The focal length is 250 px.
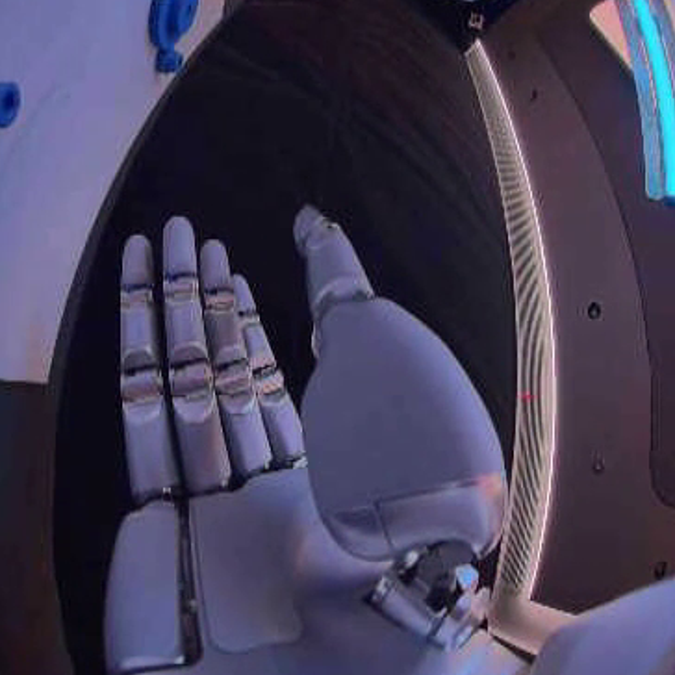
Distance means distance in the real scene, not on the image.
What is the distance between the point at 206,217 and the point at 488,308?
1.151m

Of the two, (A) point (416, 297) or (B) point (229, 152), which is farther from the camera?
(A) point (416, 297)

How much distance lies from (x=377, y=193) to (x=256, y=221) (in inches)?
17.05

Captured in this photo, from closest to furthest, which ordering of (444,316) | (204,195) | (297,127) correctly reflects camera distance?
1. (204,195)
2. (297,127)
3. (444,316)

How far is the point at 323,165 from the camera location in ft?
2.211

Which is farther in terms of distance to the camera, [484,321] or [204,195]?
[484,321]

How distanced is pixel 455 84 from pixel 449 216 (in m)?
1.218

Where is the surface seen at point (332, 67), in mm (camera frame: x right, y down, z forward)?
(-1, -858, 758)

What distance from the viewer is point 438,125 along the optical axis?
3.524 ft

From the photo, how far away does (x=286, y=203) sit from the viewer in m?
0.593

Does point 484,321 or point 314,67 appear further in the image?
point 484,321

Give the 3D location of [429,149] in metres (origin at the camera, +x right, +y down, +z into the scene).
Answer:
(0.438, -0.689, 0.980)

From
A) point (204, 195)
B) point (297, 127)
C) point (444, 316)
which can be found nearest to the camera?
point (204, 195)

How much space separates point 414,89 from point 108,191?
4.723 ft

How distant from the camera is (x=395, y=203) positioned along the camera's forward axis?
0.813 m

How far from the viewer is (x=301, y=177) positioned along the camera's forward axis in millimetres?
628

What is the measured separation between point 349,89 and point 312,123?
290 mm

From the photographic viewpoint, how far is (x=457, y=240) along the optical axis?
974 mm

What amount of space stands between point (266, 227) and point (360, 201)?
0.330 metres

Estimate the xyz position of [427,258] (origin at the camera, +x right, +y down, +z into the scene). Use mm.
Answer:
(331, -227, 860)

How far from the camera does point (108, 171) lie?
13.0 centimetres

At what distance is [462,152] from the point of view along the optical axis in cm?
115.4

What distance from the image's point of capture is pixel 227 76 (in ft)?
1.694
